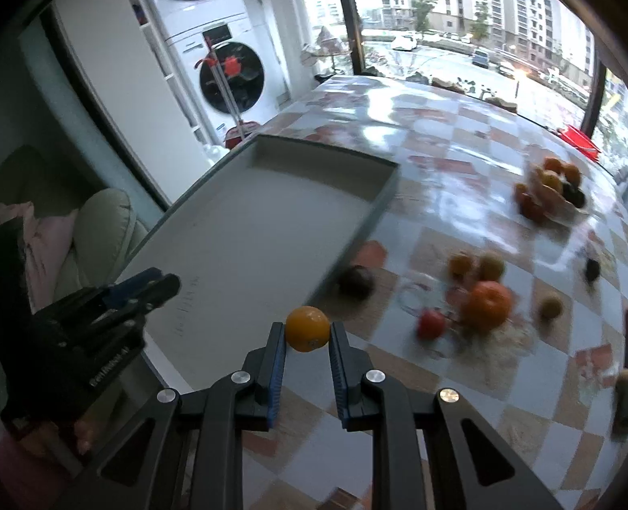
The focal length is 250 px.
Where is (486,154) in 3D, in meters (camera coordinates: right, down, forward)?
(0.259, -0.155, 0.282)

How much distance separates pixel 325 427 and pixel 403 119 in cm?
43.8

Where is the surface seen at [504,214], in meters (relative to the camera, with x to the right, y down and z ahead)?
(0.218, -0.050, 0.220)

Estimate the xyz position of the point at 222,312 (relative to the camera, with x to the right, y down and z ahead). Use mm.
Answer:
(-83, 52, 210)

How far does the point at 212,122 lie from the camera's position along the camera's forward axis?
118.2 cm

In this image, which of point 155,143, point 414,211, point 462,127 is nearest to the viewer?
point 414,211

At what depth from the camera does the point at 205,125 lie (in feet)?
3.871

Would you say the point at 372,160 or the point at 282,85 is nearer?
the point at 372,160

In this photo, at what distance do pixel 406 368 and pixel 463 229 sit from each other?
0.495 ft

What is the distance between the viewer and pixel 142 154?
27.66 inches

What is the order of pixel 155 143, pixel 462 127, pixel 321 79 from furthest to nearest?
1. pixel 321 79
2. pixel 155 143
3. pixel 462 127

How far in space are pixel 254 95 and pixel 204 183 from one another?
4.612 feet

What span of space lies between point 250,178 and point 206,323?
0.658 feet

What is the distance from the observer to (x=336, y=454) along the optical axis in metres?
0.132

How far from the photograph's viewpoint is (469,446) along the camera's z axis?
1.78 inches

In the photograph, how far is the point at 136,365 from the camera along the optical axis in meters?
0.187

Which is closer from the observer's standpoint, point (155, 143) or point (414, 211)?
point (414, 211)

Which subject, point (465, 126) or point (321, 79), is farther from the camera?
point (321, 79)

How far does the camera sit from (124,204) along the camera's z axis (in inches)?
20.51

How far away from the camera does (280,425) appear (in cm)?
15.0

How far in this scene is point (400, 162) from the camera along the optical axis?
0.951 ft

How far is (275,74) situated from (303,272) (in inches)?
75.82

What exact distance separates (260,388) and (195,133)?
4.822 feet
